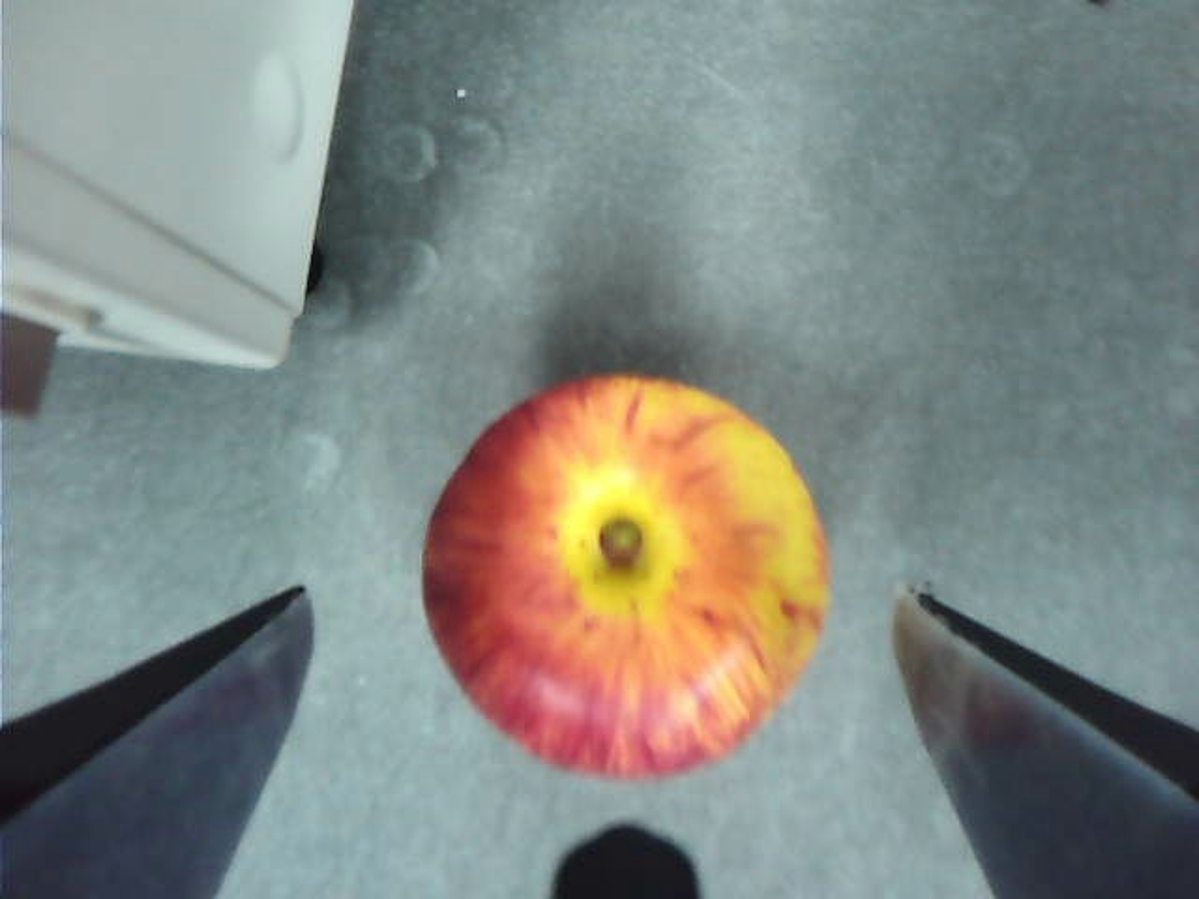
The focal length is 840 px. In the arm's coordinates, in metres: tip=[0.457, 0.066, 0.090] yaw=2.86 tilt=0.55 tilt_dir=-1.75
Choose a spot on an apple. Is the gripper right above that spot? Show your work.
Apple: pixel (624, 568)
Where the gripper would land: (616, 609)
Offset right in the image: about 0.001 m
Offset up in the image: about 0.007 m
Image right, in the arm's axes = (cos(yaw), sin(yaw)) = (cos(2.86), sin(2.86)) = (-0.961, 0.278)
Image up, in the arm's axes = (-sin(yaw), cos(yaw)) = (-0.278, -0.961)
Move = offset right * image right + offset up * image up = 0.001 * (-0.961, 0.278) + 0.007 * (-0.278, -0.961) = (-0.003, -0.006) m
Goal = tip + move = (0.457, 0.066) + (-0.003, -0.006) = (0.454, 0.060) m
Length of the move = sqrt((-0.003)^2 + (-0.006)^2) = 0.007 m
Lined up (within 0.02 m)? 0.007 < 0.02, so yes
